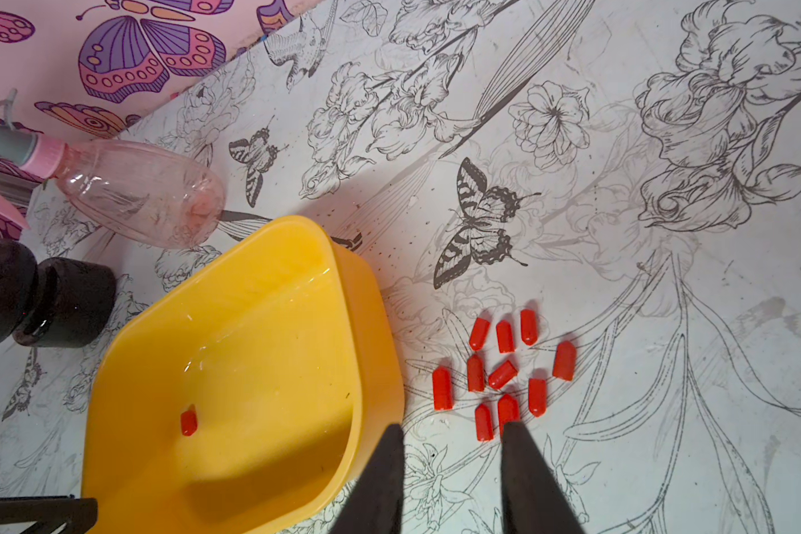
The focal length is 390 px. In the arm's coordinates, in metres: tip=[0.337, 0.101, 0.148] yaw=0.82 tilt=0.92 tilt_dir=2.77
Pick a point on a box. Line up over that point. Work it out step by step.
Box: at (246, 365)
Spot straight below the gripper: (563, 413)
Error right in the image ≈ -0.256 m
Error up in the image ≈ 0.025 m
Image right, in the arm's axes = (cos(yaw), sin(yaw)) = (cos(0.82), sin(0.82)) = (0.682, 0.731)
Image up, in the arm's axes = (-sin(yaw), cos(yaw)) = (-0.731, 0.682)
Move = error right × image right + error up × image up = -0.256 × (0.682, 0.731) + 0.025 × (-0.731, 0.682) = (-0.193, -0.170) m
Goal = tip + move = (0.337, 0.101) + (-0.193, -0.170) = (0.144, -0.069) m
Distance to move = √((-0.193)² + (-0.170)²) = 0.257 m
Lined up before moving (within 0.02 m)? 0.257 ≥ 0.02, so no
